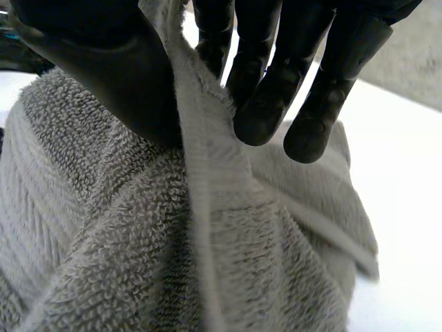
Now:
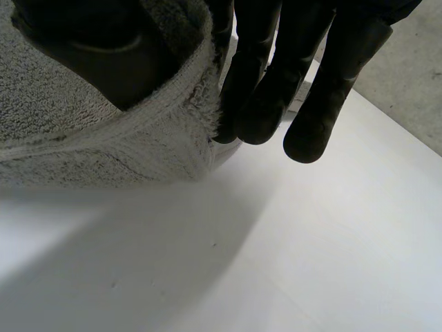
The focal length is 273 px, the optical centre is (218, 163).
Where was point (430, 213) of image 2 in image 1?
out of view
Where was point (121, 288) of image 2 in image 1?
out of view
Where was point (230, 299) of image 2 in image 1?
out of view
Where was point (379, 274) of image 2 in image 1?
out of view
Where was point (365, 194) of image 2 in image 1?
out of view
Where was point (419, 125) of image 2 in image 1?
out of view
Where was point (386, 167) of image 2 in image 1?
out of view
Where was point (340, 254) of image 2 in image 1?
out of view
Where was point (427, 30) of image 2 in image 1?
out of view
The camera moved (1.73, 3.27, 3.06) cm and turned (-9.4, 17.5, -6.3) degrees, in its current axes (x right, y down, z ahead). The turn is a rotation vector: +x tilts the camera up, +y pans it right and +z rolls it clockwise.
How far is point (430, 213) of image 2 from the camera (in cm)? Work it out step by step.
Same point in image 1: out of view, so can't triangulate
Depth ≈ 37.8 cm
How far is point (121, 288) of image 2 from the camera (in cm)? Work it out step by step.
Same point in image 1: out of view, so can't triangulate
Depth ≈ 18.1 cm
